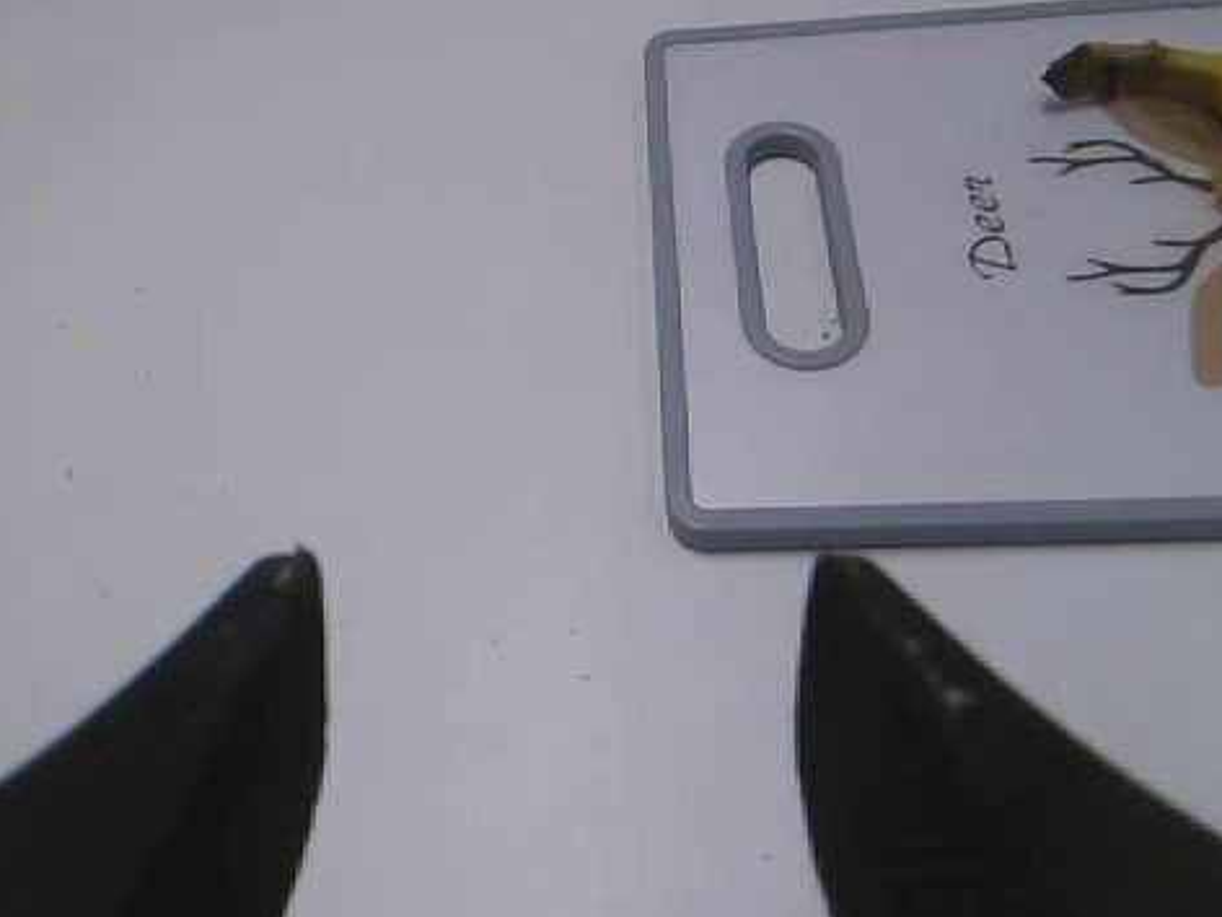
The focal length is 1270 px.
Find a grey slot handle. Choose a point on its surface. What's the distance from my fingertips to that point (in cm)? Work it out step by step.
Where the fingertips would meet: at (559, 653), depth ≈ 12.0 cm
Grey slot handle: at (777, 141), depth ≈ 46.5 cm
Forward = object depth - fingertip depth = 46.5 - 12.0 = 34.5 cm
Right of the fingertips ≈ 8.6 cm
Down from the fingertips ≈ -9.4 cm
Distance = sqrt(forward^2 + right^2 + down^2) = sqrt(34.5^2 + 8.6^2 + (-9.4)^2) = 36.8 cm
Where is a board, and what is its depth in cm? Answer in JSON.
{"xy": [974, 387], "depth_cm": 38.8}
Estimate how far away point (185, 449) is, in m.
0.413
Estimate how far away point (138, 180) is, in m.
0.499
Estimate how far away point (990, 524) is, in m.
0.359
